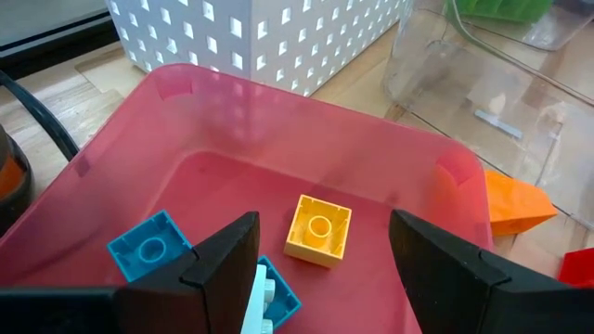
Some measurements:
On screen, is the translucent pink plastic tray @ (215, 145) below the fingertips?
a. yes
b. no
b
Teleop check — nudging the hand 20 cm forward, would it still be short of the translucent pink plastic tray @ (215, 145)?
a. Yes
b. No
b
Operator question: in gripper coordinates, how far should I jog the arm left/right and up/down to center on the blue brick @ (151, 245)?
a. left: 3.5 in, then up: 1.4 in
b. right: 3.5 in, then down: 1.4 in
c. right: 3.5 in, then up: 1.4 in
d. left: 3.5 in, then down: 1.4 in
d
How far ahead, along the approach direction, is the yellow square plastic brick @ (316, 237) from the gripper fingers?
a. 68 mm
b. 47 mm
b
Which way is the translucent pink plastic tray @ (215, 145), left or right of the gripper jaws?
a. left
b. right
a
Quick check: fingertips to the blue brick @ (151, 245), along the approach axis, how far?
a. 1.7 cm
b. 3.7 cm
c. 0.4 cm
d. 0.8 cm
b
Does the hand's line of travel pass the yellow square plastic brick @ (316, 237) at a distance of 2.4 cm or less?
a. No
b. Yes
a
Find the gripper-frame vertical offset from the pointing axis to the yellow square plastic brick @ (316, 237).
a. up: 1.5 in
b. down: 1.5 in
b
